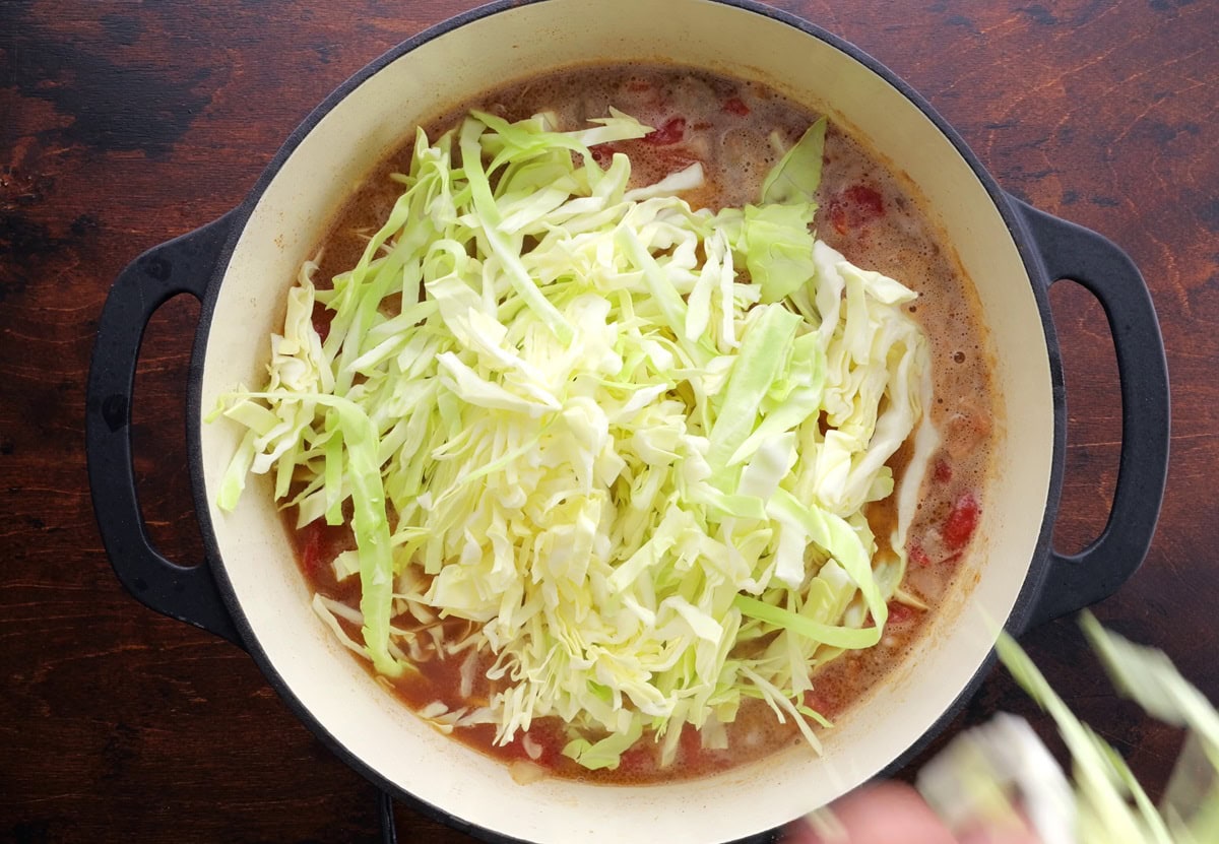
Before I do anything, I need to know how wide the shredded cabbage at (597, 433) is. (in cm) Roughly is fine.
23
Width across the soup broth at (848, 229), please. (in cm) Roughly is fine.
23
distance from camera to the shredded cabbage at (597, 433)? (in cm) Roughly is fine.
41
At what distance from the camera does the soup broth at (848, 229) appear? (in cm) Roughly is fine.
46
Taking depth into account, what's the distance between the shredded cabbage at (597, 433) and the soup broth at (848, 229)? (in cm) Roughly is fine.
12
